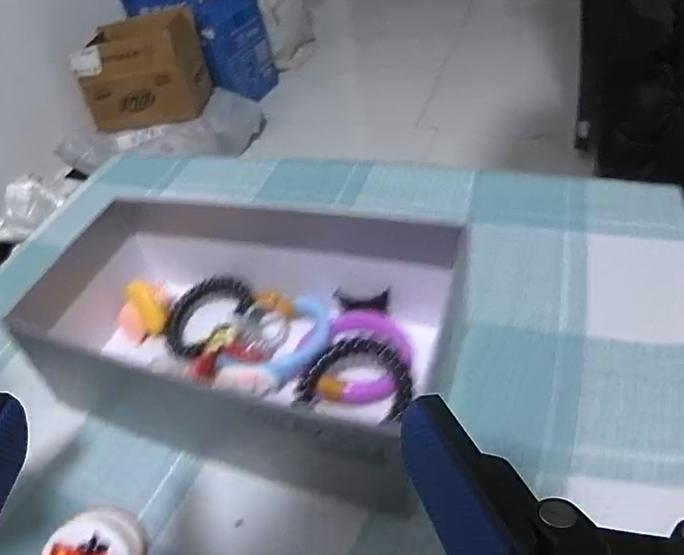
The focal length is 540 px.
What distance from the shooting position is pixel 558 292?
0.258m

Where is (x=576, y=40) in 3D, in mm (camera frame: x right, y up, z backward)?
(789, 727, -1516)

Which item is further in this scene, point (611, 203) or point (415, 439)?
point (611, 203)

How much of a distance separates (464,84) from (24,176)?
1.111 metres

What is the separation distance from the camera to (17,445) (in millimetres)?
87

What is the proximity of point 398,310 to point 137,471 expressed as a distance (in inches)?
5.38

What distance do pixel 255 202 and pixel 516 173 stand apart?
17.4cm

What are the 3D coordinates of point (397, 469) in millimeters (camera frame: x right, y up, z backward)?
(19, -59, -162)

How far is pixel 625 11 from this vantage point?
37.1cm

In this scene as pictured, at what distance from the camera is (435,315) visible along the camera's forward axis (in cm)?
24.5

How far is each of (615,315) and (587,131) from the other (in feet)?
2.986

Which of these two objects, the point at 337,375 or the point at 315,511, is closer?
the point at 315,511

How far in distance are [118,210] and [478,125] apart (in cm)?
108.2

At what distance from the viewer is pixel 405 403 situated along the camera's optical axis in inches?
8.15

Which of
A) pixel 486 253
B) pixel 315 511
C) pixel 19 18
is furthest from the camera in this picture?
pixel 19 18

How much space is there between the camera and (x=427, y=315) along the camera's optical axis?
0.810ft

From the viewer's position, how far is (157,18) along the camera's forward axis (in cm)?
109.4

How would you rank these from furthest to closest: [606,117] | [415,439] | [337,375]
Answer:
[606,117]
[337,375]
[415,439]

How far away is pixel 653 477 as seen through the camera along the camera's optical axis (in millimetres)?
179

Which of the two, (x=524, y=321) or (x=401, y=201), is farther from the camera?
(x=401, y=201)

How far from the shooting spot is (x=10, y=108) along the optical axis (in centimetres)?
96.9

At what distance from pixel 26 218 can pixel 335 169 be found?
90.2 cm

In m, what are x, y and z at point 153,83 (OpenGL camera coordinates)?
(-0.393, 0.421, -1.066)
